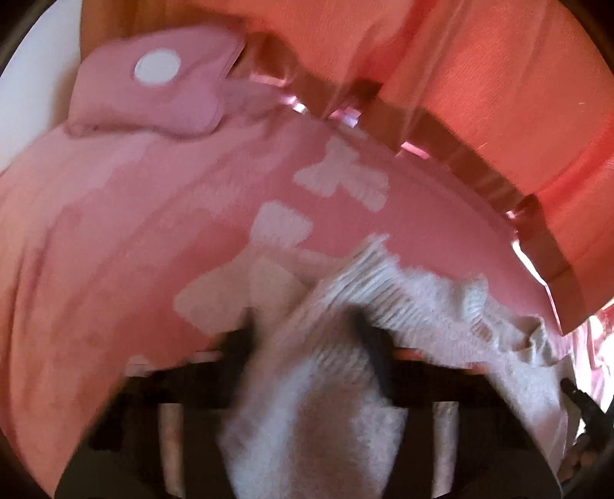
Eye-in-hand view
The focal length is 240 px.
Measured from the camera, the closer of pixel column 338, row 315 and pixel column 271, row 255 is pixel column 338, row 315.
The vector from pixel column 263, row 194 to pixel column 205, row 91 has a length of 5.3 inches.
From pixel column 185, row 275 to pixel column 338, row 315 it is 3.6 inches.
Straight-line distance, pixel column 248, row 306 to pixel column 271, row 255: 1.5 inches.
The photo places pixel column 173, row 97 at a depth of 6.7 inches.
The camera is separated from pixel column 263, row 194 by 7.2 inches.
In this photo, of pixel column 205, row 91 and pixel column 248, row 306, the more distant one is pixel column 205, row 91.
